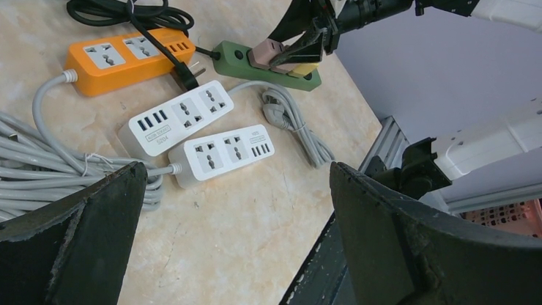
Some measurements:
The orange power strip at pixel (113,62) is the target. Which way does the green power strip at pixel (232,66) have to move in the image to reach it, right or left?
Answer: Left.
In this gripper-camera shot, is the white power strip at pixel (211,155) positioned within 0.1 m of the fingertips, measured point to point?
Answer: No.
